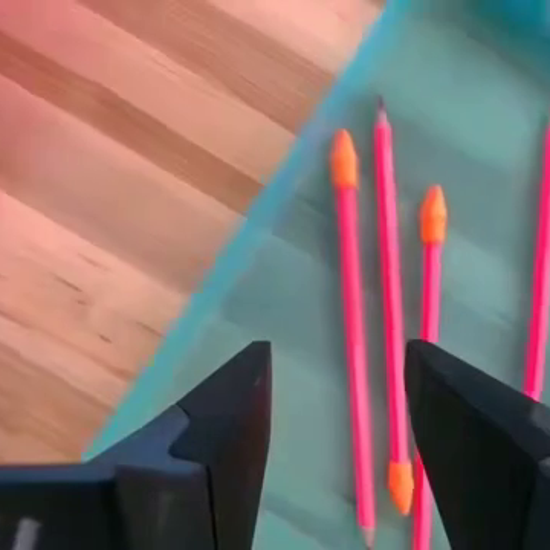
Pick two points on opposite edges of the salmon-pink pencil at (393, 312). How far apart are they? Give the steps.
Real span ≈ 18.5 cm
Edge pixels: (385, 112), (402, 513)
Span in the image = √((402 − 385)² + (513 − 112)²) = 401 px
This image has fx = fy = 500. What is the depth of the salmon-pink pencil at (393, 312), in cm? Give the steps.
Depth = focal length × real span / span in the image = 500 × 18.5 / 401 = 23.1 cm
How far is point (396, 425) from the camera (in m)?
0.228
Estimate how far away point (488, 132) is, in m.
0.235
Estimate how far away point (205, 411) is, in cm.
7.2
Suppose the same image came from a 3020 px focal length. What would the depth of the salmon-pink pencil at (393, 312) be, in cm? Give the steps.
Depth = focal length × real span / span in the image = 3020 × 18.5 / 401 = 139.3 cm
